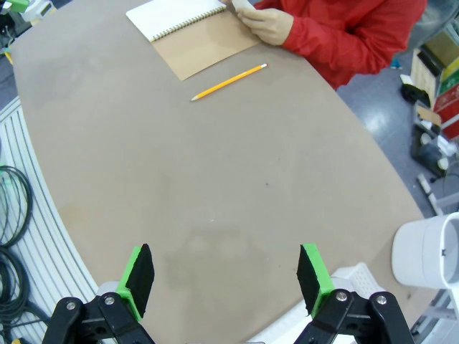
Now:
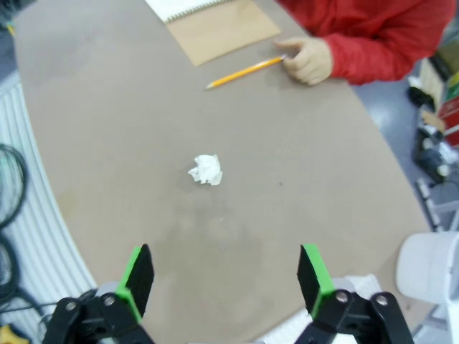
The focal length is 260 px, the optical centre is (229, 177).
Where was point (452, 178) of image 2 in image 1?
[453, 171]
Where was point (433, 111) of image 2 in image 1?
[428, 106]
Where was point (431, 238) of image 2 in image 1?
[423, 224]
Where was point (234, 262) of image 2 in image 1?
[227, 261]
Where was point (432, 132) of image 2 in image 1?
[429, 127]
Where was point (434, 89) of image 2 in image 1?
[427, 84]
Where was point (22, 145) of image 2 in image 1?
[24, 165]
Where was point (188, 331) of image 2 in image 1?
[188, 330]
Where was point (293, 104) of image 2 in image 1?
[275, 108]
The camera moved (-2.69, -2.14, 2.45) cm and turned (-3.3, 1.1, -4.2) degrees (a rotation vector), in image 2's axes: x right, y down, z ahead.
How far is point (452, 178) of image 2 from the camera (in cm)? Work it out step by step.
In image 1: (453, 171)
Lens distortion: too large to triangulate
Depth ≈ 155.1 cm
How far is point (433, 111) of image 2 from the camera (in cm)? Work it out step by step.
In image 1: (428, 106)
Lens distortion: too large to triangulate
Depth ≈ 157.0 cm
